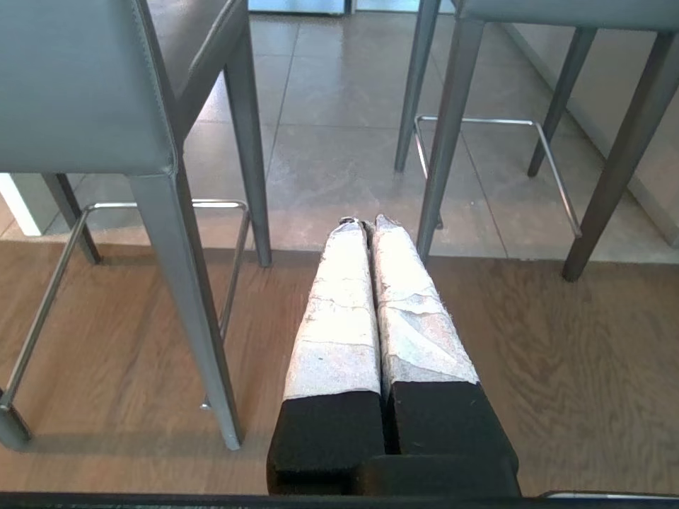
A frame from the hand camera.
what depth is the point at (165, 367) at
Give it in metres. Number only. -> 0.831
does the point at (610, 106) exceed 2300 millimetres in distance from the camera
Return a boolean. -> false
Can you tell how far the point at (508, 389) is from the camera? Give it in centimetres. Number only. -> 83.9
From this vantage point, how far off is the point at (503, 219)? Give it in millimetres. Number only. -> 1188
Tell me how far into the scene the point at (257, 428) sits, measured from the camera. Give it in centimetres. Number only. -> 76.4
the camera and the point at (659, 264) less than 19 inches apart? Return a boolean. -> false
